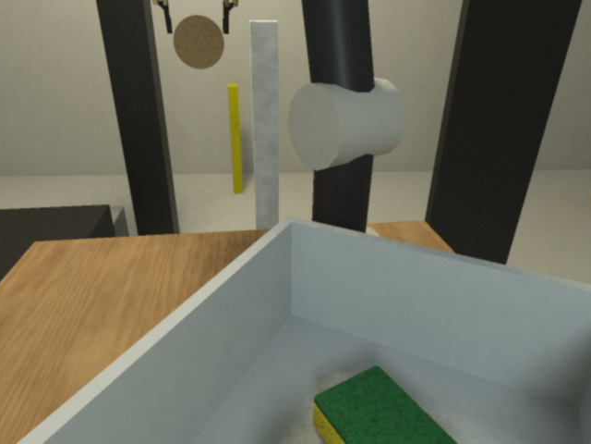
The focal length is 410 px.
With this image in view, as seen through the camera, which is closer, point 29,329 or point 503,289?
point 503,289

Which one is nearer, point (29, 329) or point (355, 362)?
point (355, 362)

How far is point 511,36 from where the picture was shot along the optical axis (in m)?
1.345

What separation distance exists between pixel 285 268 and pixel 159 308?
0.542 ft

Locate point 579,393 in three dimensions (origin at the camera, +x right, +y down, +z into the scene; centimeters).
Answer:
(24.1, 14.5, 34.8)

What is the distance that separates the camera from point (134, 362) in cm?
24.2

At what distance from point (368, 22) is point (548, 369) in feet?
1.250

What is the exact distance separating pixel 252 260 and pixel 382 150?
231 millimetres

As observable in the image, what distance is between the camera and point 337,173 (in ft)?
1.572

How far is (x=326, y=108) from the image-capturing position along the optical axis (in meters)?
0.432

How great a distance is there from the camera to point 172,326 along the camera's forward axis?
0.270 metres

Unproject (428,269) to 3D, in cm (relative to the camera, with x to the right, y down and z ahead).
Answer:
(11.8, 4.2, 36.5)

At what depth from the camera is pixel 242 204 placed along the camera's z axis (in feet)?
9.063

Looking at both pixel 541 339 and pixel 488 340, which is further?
pixel 488 340

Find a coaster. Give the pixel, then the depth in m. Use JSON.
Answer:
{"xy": [199, 42], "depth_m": 0.738}

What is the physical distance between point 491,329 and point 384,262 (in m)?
0.108

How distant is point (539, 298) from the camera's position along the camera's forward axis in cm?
33.1

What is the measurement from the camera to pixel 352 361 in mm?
401
